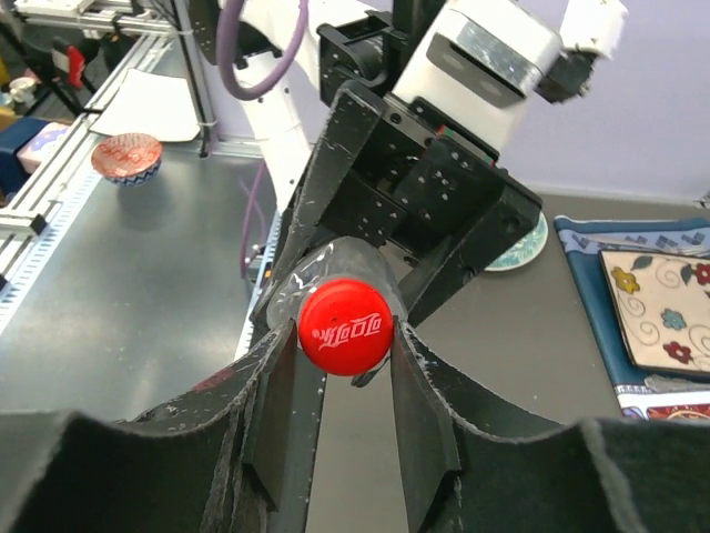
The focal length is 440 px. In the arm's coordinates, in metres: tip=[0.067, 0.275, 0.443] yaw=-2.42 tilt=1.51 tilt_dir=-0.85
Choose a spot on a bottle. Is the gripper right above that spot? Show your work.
Bottle: at (341, 297)
Going straight down, the gripper lands at: (344, 329)
Gap right in the picture ≈ -0.002 m
Gap up in the picture ≈ 0.001 m
Picture right, in the arm's axes = (cos(yaw), sin(yaw)) = (cos(-2.42), sin(-2.42)) = (-0.751, -0.661)
Picture up, in the arm's axes = (-sin(yaw), cos(yaw)) = (0.661, -0.751)
Move = gap right × picture right + gap up × picture up = -0.002 × (-0.751, -0.661) + 0.001 × (0.661, -0.751) = (0.002, 0.001) m
New position = tip + move = (0.067, 0.275) + (0.002, 0.001) = (0.069, 0.276) m
Length of the move = √(0.002² + 0.001²) = 0.002 m
Lined up (within 0.02 m)? 0.002 < 0.02, so yes
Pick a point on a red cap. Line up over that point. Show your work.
Red cap: at (346, 324)
Going straight down, the gripper lands at: (344, 329)
Gap right in the picture ≈ 0.000 m
Gap up in the picture ≈ -0.006 m
Picture right, in the arm's axes = (cos(yaw), sin(yaw)) = (cos(-2.42), sin(-2.42)) = (-0.751, -0.661)
Picture up, in the arm's axes = (-sin(yaw), cos(yaw)) = (0.661, -0.751)
Move = gap right × picture right + gap up × picture up = 0.000 × (-0.751, -0.661) + (-0.006) × (0.661, -0.751) = (-0.004, 0.005) m
New position = tip + move = (0.067, 0.275) + (-0.004, 0.005) = (0.063, 0.280) m
Length of the move = √((-0.004)² + 0.005²) = 0.006 m
Lined up before moving (within 0.02 m)? 0.006 < 0.02, so yes
